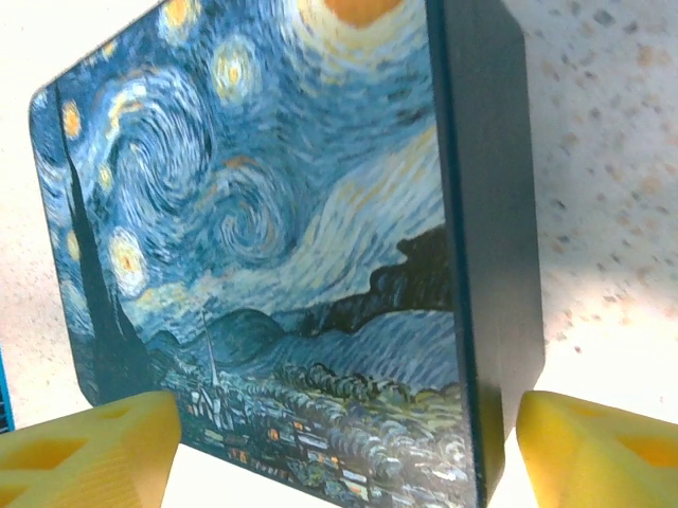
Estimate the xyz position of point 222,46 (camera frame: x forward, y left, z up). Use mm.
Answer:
(95, 27, 49)

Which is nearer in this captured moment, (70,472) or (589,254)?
(70,472)

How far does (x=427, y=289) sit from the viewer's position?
75 millimetres

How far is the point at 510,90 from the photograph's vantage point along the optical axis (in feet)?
0.344

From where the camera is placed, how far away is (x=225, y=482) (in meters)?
0.255

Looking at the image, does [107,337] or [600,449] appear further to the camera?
[107,337]

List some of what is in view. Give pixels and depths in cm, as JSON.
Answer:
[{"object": "box", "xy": [274, 243], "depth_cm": 9.5}]

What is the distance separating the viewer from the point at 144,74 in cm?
11.4

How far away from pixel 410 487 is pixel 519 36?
0.401ft

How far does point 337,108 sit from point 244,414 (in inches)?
3.22

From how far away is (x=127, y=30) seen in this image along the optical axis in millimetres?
115

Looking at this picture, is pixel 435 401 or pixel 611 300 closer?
pixel 435 401

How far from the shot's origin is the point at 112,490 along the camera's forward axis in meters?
0.070

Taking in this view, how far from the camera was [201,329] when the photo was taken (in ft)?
0.384

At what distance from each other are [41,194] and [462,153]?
171 mm

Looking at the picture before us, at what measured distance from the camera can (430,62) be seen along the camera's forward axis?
68 mm

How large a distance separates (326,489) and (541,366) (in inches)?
3.08

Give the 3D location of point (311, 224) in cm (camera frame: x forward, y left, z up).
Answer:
(8.8, 0.6, 0.7)
